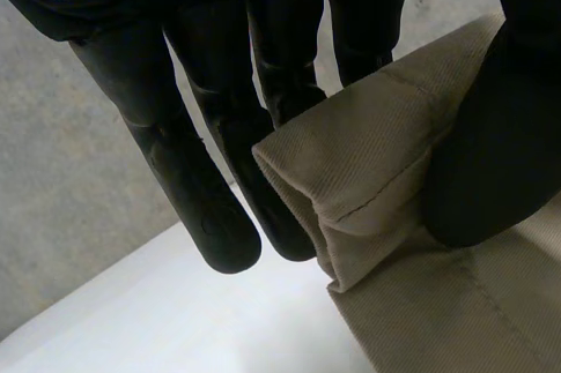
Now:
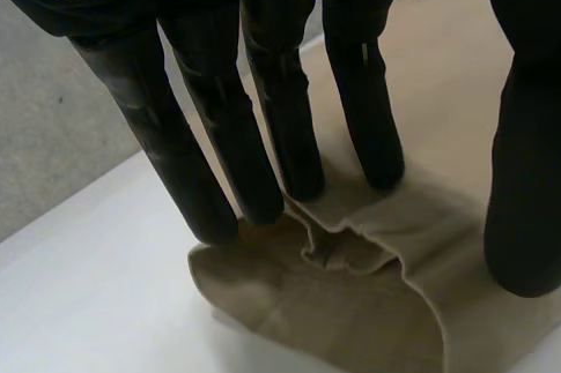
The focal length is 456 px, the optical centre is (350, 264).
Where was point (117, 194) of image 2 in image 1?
hidden
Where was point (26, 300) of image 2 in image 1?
[142, 335]
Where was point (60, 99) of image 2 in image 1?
hidden
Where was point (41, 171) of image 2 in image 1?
[147, 202]
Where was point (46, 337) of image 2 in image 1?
out of view
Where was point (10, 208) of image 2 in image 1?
[119, 236]
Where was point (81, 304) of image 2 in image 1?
[200, 348]
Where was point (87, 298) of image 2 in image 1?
[205, 342]
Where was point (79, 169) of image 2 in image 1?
hidden
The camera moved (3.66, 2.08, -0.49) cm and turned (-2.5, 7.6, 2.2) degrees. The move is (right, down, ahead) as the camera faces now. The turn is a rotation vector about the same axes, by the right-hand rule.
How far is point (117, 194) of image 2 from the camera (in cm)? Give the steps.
Match in image 1: hidden, so can't triangulate
Depth ≈ 47.6 cm
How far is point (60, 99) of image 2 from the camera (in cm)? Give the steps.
Match in image 1: hidden, so can't triangulate
Depth ≈ 56.8 cm
